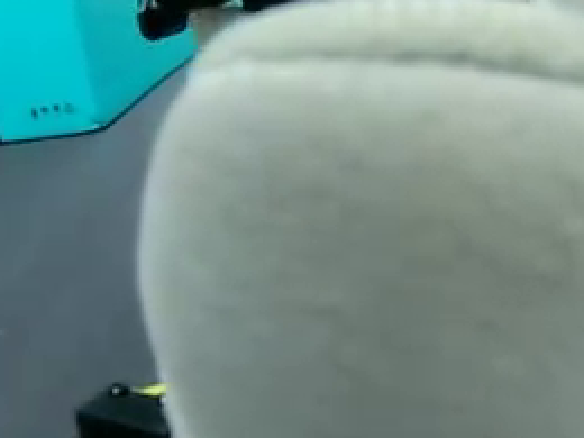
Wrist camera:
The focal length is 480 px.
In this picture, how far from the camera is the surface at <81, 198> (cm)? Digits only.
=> 27.4
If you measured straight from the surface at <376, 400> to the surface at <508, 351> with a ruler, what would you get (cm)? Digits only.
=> 1.3
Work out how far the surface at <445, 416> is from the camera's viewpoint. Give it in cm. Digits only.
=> 4.0
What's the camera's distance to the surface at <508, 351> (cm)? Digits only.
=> 3.8
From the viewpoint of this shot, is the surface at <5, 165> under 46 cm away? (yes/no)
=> Yes
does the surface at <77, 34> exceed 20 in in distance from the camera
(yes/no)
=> No
